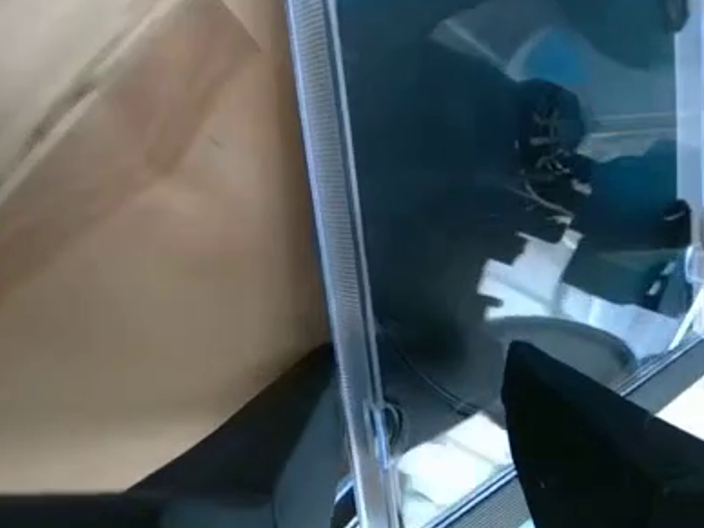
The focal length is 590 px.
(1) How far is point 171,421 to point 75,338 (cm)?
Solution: Around 2.1 centimetres.
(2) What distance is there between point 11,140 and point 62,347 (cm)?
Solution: Close to 2.8 centimetres.
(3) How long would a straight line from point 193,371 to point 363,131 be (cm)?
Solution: Roughly 4.9 centimetres.
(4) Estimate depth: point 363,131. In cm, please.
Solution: Maybe 10.2 centimetres.
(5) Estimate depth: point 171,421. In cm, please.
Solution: Its depth is about 9.5 centimetres.
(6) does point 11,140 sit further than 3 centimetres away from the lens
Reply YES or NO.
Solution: YES
